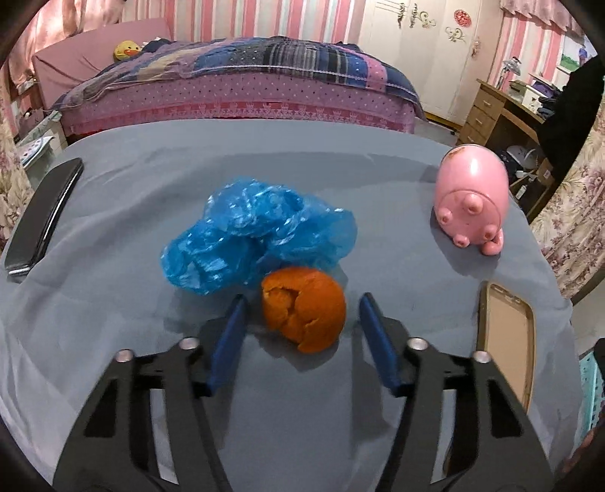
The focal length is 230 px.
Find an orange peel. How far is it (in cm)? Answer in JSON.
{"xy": [304, 309], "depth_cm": 10.2}
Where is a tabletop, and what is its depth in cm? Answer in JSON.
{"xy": [303, 178], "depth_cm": 18.8}
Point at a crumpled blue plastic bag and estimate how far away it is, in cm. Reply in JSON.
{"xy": [257, 235], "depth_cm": 11.0}
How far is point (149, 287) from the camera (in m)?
0.12
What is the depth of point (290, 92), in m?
0.84
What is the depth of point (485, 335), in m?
0.12
